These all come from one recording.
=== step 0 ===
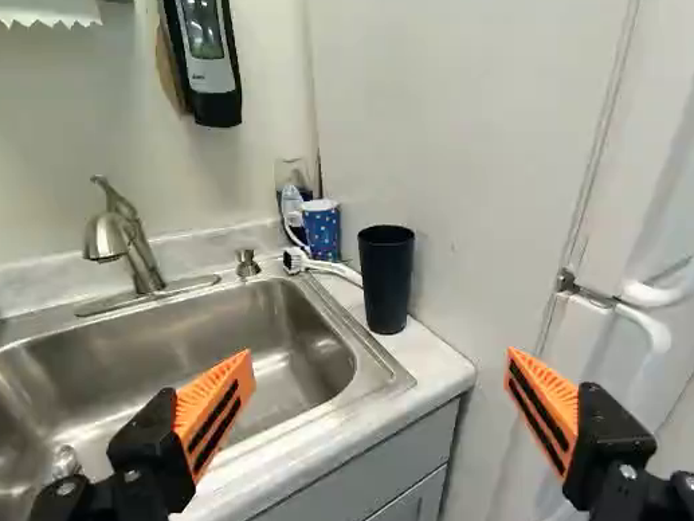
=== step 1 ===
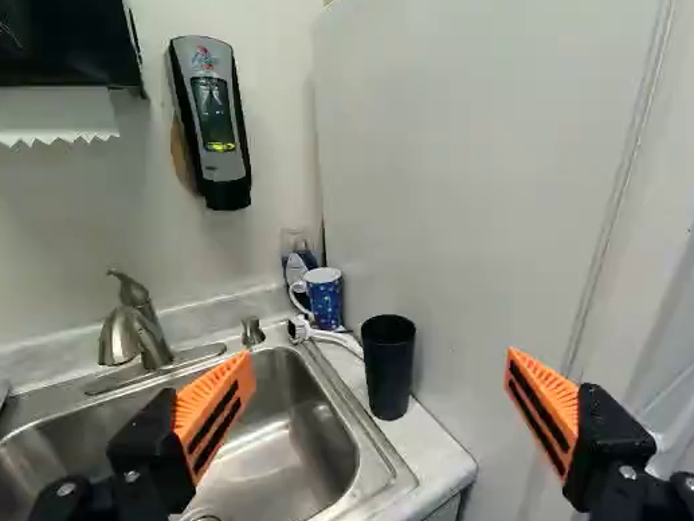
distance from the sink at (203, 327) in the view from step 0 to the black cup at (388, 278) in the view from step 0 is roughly 44.5 centimetres
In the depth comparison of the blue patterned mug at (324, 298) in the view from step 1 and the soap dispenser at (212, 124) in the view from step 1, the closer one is the soap dispenser.
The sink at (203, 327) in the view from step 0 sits 67.8 centimetres from the camera.
